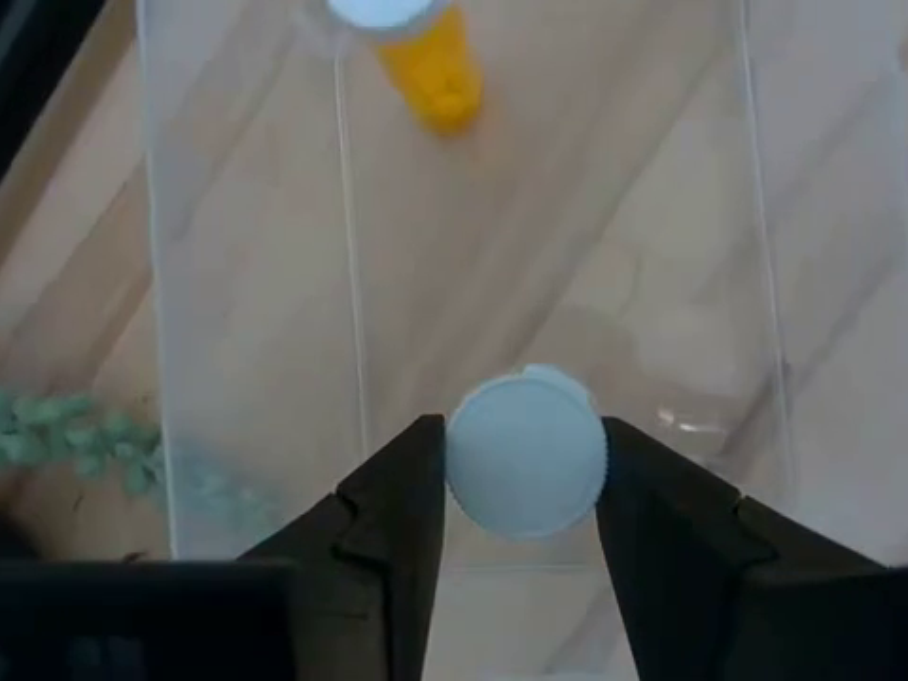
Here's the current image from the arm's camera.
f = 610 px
From the image, the width of the white cap seen at <526, 453> is estimated at 2.6 centimeters.
Of the orange medicine bottle seen at <413, 29> and the white cap seen at <526, 453>, the one farther from the camera is the orange medicine bottle.
